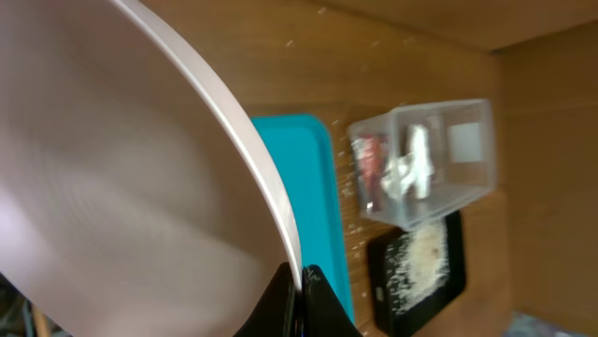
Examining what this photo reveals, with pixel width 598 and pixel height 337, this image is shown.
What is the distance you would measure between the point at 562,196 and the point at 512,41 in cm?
42.9

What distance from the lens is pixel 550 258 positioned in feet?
2.768

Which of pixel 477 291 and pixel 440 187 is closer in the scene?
pixel 440 187

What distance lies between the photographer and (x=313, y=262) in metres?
0.462

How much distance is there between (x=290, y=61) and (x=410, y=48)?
0.314 metres

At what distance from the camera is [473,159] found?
63.9 cm

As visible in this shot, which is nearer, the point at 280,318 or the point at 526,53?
the point at 280,318

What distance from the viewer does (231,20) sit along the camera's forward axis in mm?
393

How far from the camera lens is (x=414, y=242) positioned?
2.010ft

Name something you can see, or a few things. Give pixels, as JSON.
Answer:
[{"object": "large white plate", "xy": [141, 178]}]

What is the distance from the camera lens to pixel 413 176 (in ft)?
1.834

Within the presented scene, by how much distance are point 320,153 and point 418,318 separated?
388 mm

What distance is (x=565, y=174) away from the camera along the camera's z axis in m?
0.792

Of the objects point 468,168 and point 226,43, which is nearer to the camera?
point 226,43

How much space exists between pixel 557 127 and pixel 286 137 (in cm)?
78.3

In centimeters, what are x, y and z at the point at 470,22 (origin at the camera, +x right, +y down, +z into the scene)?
(35.3, -30.2, 62.4)

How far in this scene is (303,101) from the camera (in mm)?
458

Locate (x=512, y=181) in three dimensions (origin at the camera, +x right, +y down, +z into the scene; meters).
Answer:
(0.629, 0.036, 0.891)
